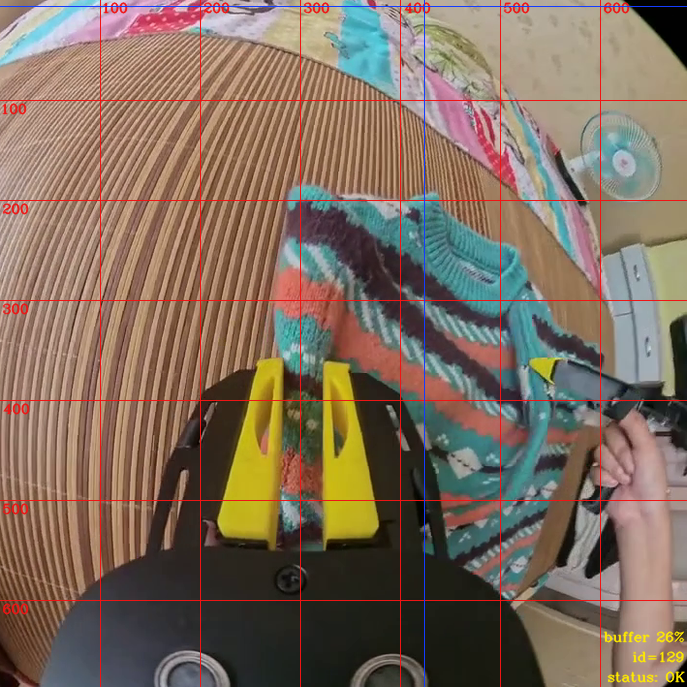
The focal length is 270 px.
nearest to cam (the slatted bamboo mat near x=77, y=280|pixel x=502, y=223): slatted bamboo mat near x=77, y=280
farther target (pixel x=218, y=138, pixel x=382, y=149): pixel x=382, y=149
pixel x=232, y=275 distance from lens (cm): 19.4
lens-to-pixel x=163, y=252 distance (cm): 17.0
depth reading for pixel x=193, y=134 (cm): 19.0
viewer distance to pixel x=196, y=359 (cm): 17.4
